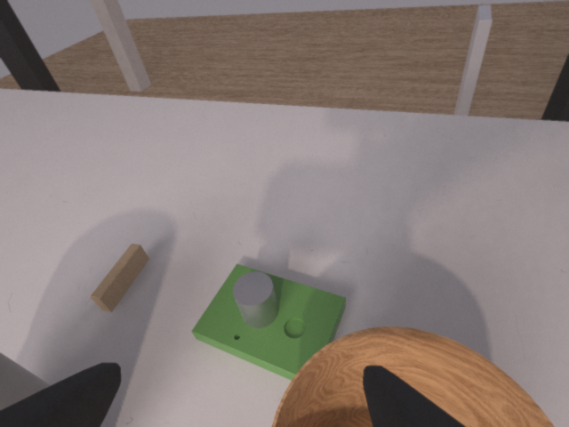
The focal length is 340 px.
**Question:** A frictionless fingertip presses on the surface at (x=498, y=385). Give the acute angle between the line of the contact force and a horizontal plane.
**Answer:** 2 degrees

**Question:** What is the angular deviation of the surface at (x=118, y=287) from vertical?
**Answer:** 0 degrees

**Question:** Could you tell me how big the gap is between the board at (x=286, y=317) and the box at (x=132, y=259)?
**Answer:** 8.3cm

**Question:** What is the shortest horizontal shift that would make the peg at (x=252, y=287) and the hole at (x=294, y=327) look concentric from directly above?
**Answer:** 3.0cm

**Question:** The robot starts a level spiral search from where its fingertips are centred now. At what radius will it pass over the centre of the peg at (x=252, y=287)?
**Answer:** 9.5cm

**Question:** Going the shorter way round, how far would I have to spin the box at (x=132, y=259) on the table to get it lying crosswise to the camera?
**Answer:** 73 degrees

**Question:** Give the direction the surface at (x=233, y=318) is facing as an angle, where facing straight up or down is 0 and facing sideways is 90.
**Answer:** 0 degrees

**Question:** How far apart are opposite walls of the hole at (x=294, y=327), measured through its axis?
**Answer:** 1.6cm

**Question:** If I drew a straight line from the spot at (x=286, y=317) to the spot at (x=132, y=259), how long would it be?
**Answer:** 15.1cm

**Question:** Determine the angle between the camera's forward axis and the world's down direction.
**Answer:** 47 degrees

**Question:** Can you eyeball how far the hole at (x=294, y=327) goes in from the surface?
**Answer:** 0.3cm

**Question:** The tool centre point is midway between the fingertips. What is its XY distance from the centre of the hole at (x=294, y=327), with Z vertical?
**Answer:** 7.8cm

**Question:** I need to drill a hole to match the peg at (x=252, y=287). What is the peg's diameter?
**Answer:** 2.8cm

